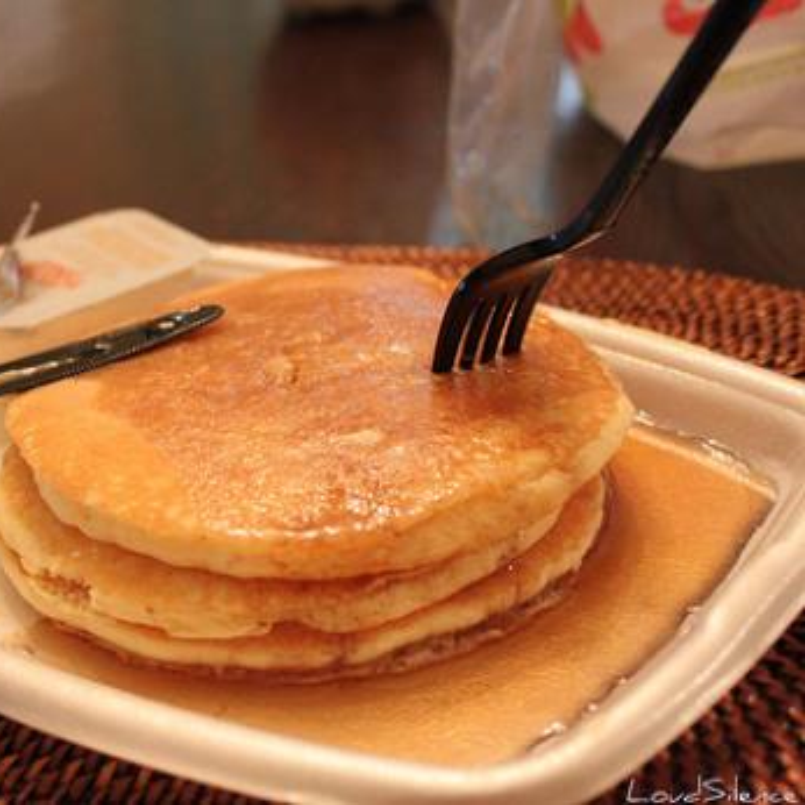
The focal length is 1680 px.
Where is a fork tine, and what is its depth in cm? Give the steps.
Position in the image: (452, 331)
Edges: (438, 373), (464, 287)
Size in the image = sqrt((464 - 438)^2 + (373 - 287)^2) = 90 px
Real size: about 1.9 cm
Depth = focal length * real size / size in the image = 1680 * 1.9 / 90 = 35.5 cm
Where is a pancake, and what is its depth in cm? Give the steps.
Position in the image: (319, 433)
Edges: (22, 452), (631, 415)
Size in the image = sqrt((631 - 22)^2 + (452 - 415)^2) = 610 px
Real size: about 12.1 cm
Depth = focal length * real size / size in the image = 1680 * 12.1 / 610 = 33.3 cm
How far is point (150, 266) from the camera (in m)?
0.46
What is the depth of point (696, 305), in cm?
44.2
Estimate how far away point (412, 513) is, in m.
0.31
